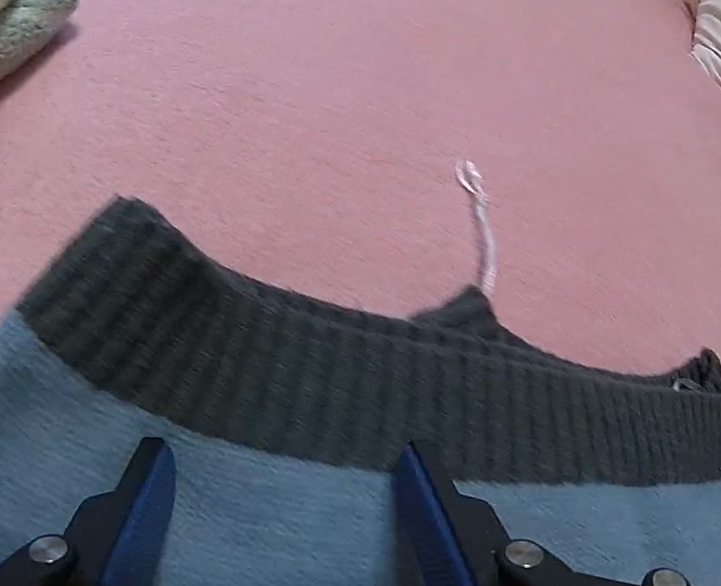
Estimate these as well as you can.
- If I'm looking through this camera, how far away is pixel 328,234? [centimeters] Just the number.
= 16.7
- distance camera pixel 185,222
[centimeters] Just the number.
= 15.0
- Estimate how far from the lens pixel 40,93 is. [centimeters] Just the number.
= 15.7
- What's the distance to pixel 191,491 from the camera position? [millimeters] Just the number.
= 103
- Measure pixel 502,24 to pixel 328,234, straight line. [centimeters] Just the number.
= 25.2
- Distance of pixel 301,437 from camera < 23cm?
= Yes
